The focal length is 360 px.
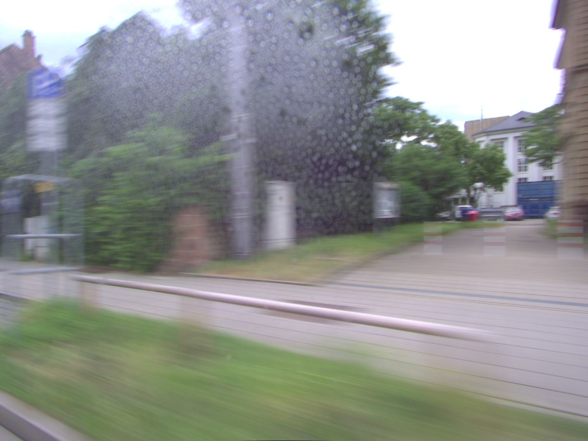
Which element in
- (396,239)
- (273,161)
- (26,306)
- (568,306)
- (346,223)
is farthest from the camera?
(346,223)

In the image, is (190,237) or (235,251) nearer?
(190,237)

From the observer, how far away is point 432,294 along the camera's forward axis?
20.0 ft

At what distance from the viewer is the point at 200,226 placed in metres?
8.79

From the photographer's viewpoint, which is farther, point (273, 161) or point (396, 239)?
point (396, 239)

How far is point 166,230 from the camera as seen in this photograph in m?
8.80

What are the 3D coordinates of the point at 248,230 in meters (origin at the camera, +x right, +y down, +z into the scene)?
(-1.20, 0.25, 9.48)

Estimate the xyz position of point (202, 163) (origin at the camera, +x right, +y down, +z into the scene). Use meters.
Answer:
(-2.24, -1.34, 8.80)

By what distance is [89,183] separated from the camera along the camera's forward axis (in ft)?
33.2

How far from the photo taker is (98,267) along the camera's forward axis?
33.0ft

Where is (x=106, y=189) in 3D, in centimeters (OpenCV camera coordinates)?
(-536, -85, 1015)

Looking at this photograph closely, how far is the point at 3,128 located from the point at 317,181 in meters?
11.3

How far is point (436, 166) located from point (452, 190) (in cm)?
426

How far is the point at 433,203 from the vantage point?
88.7 ft

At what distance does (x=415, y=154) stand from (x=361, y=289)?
24.8 m

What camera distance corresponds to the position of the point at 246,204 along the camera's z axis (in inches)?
373

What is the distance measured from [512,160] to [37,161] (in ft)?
247

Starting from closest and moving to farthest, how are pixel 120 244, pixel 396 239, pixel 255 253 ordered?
1. pixel 120 244
2. pixel 255 253
3. pixel 396 239

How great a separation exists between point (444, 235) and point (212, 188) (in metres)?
15.1

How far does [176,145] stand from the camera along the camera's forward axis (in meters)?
9.96

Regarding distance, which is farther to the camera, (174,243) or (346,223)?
(346,223)

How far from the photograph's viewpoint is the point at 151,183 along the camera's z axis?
29.3 feet

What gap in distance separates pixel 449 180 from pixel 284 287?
2500 cm
